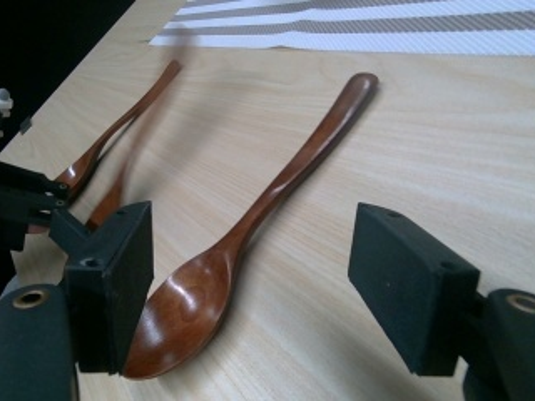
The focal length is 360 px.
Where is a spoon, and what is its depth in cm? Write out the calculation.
Pixel: (186, 304)
Edge pixels: (129, 378), (377, 82)
Span in the image = √((377 - 129)² + (378 - 82)²) = 386 px
Actual span ≈ 17.8 cm
Depth = focal length × actual span / span in the image = 360 × 17.8 / 386 = 16.6 cm
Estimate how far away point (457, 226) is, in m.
0.127
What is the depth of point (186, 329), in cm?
15.4
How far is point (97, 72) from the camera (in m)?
0.486
